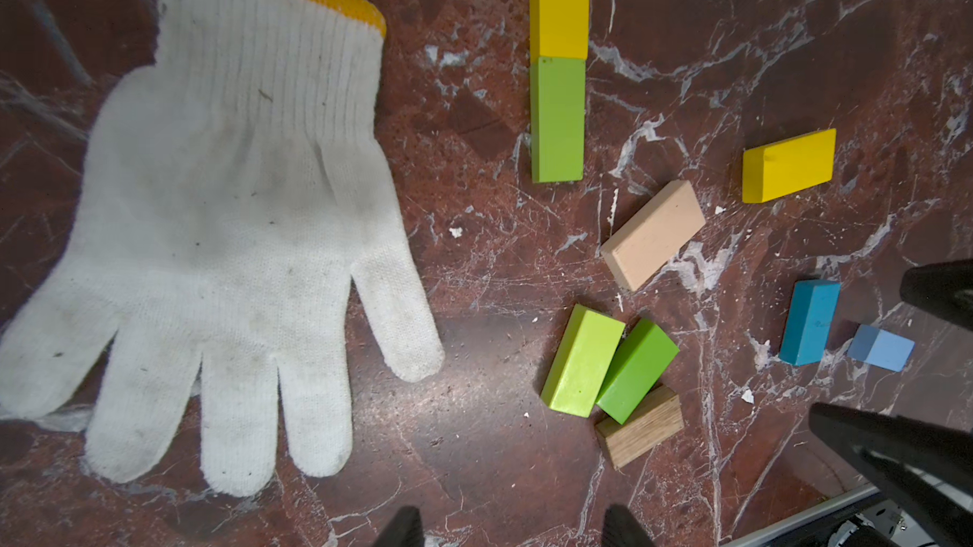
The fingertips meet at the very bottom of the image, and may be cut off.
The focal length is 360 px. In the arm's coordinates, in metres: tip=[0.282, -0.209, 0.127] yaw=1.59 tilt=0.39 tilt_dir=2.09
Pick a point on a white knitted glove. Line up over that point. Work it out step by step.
White knitted glove: at (237, 206)
Spot straight below the gripper: (443, 366)
Offset right in the image ~ -0.079 m
Offset up in the image ~ 0.078 m
Image right, in the arm's axes = (cos(yaw), sin(yaw)) = (cos(1.59), sin(1.59)) = (-0.019, 1.000)
Image up, in the arm's axes = (-sin(yaw), cos(yaw)) = (-1.000, -0.019)
Move = offset right * image right + offset up * image up = -0.079 * (-0.019, 1.000) + 0.078 * (-1.000, -0.019) = (-0.076, -0.080) m
Target = tip + move = (0.282, -0.209) + (-0.076, -0.080) = (0.206, -0.289) m
Distance to move = sqrt((-0.076)**2 + (-0.080)**2) = 0.110 m
Lined up to begin with (within 0.02 m)? 0.110 >= 0.02, so no
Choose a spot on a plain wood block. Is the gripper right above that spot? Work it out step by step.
Plain wood block: at (666, 222)
Spot straight below the gripper: (443, 366)
Offset right in the image ~ 0.130 m
Offset up in the image ~ 0.068 m
Image right, in the arm's axes = (cos(yaw), sin(yaw)) = (cos(1.59), sin(1.59)) = (-0.019, 1.000)
Image up, in the arm's axes = (-sin(yaw), cos(yaw)) = (-1.000, -0.019)
Move = offset right * image right + offset up * image up = 0.130 * (-0.019, 1.000) + 0.068 * (-1.000, -0.019) = (-0.070, 0.129) m
Target = tip + move = (0.282, -0.209) + (-0.070, 0.129) = (0.212, -0.080) m
Distance to move = sqrt((-0.070)**2 + 0.129**2) = 0.147 m
Lined up (within 0.02 m)? 0.147 >= 0.02, so no
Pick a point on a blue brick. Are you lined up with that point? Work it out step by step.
Blue brick: at (813, 302)
Spot straight below the gripper: (443, 366)
Offset right in the image ~ 0.272 m
Offset up in the image ~ 0.011 m
Image right, in the arm's axes = (cos(yaw), sin(yaw)) = (cos(1.59), sin(1.59)) = (-0.019, 1.000)
Image up, in the arm's axes = (-sin(yaw), cos(yaw)) = (-1.000, -0.019)
Move = offset right * image right + offset up * image up = 0.272 * (-0.019, 1.000) + 0.011 * (-1.000, -0.019) = (-0.016, 0.272) m
Target = tip + move = (0.282, -0.209) + (-0.016, 0.272) = (0.266, 0.063) m
Distance to move = sqrt((-0.016)**2 + 0.272**2) = 0.272 m
Lined up (within 0.02 m)? 0.272 >= 0.02, so no
